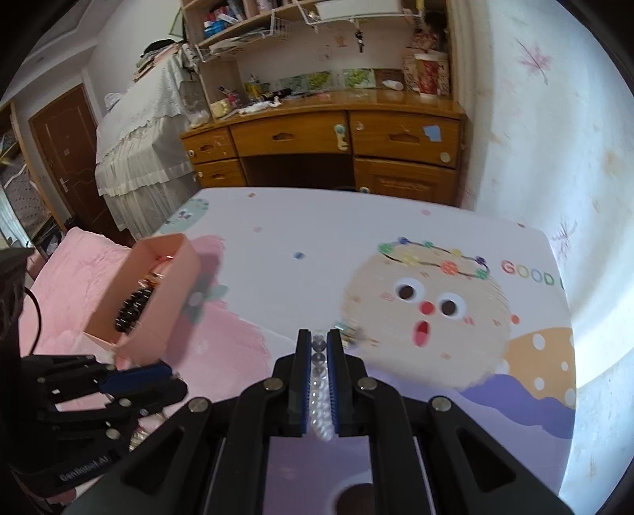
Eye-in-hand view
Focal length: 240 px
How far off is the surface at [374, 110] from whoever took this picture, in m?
0.573 m
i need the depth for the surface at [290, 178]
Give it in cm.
118.1 cm
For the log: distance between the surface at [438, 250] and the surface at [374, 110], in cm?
54.7 cm
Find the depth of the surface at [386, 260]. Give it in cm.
25.8 cm
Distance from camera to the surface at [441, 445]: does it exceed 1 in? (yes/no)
yes
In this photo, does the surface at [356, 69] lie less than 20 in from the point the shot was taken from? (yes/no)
no
